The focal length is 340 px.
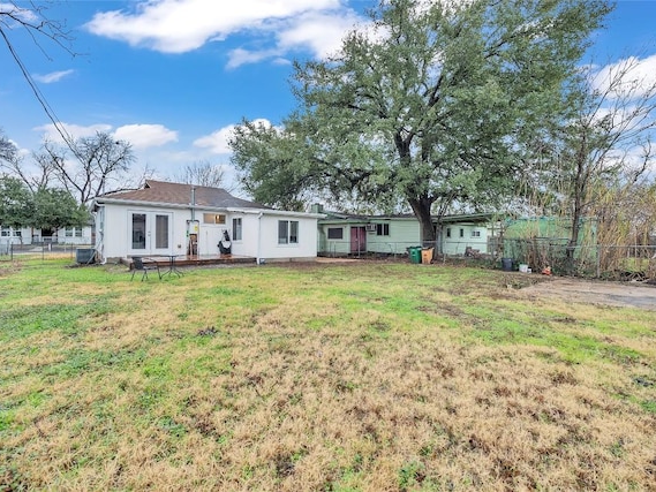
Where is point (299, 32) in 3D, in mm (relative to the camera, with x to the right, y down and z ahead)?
(-1120, -8262, 13021)

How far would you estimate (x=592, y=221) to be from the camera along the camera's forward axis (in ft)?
36.7

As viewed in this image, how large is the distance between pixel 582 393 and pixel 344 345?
238 cm

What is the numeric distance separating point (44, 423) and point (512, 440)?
3.34m

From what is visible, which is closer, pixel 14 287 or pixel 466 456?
pixel 466 456

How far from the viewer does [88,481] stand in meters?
1.90

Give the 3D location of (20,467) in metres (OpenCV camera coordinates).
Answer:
(-1.85, 1.33, 2.00)

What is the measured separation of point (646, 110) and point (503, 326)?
33.8ft

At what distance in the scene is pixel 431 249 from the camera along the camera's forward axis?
15995 millimetres

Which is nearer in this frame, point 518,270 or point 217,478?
point 217,478

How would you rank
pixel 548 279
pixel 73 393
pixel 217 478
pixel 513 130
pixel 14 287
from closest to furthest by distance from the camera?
pixel 217 478
pixel 73 393
pixel 14 287
pixel 548 279
pixel 513 130

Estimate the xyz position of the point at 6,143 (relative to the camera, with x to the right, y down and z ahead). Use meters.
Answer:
(-23.13, -7.37, 24.04)

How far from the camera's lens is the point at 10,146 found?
2439cm

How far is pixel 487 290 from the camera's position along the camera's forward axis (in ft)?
27.4

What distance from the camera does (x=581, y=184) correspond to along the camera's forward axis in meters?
11.3

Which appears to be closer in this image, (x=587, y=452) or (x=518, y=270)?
(x=587, y=452)

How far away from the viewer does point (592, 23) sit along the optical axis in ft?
41.9

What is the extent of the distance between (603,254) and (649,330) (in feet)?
23.3

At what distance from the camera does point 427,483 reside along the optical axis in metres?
1.93

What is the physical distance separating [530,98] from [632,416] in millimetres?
12184

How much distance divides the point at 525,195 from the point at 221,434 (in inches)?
561

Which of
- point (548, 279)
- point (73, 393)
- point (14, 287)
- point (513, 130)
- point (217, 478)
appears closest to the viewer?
point (217, 478)

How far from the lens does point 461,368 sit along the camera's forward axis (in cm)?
353
